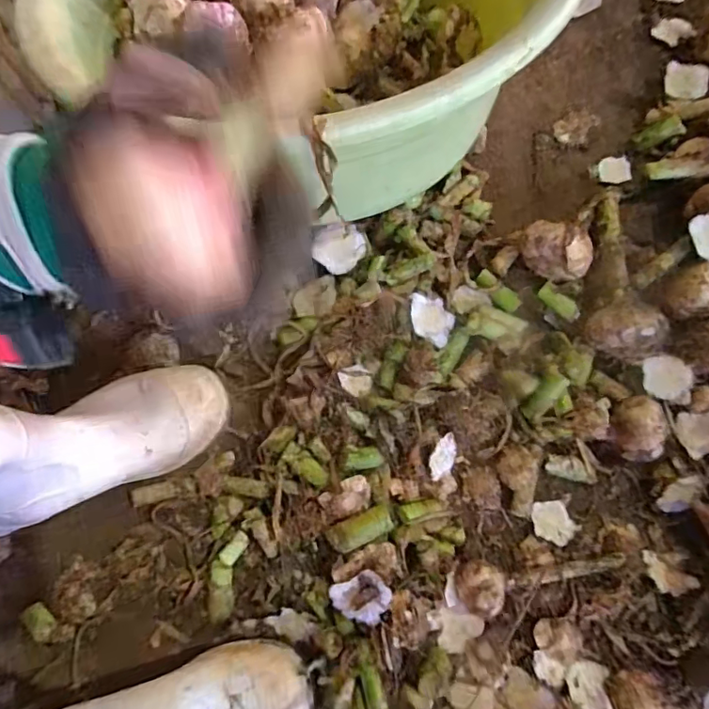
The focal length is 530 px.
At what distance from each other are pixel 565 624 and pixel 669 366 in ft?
0.791

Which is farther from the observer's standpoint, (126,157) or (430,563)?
(430,563)

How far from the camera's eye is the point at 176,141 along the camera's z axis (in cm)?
17.3

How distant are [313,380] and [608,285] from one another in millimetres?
292

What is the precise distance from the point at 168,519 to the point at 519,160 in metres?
0.519

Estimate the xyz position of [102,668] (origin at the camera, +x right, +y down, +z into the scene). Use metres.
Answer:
(-0.221, 0.275, 0.461)

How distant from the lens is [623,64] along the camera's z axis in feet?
1.978

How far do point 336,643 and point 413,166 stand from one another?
1.260ft

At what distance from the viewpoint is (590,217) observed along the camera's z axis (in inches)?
20.26

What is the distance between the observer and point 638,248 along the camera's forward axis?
517 millimetres

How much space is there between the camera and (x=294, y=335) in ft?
1.682

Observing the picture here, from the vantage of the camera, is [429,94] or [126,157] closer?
[126,157]

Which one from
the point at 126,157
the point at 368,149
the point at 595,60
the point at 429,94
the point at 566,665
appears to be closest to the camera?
the point at 126,157

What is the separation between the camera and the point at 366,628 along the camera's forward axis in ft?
1.396

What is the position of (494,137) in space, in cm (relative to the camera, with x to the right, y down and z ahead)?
(15.5, -24.0, 58.3)

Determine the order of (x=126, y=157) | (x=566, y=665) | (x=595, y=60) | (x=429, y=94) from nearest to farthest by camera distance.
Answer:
(x=126, y=157) → (x=429, y=94) → (x=566, y=665) → (x=595, y=60)

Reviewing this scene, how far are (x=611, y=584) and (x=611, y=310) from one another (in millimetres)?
237

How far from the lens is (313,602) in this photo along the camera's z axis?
0.441 m

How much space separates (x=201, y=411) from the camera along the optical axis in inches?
18.45

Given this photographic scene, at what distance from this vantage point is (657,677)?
42.7 centimetres

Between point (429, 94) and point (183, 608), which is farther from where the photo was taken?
point (183, 608)

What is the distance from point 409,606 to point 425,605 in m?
0.019

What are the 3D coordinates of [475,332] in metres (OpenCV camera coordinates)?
(0.113, -0.021, 0.493)
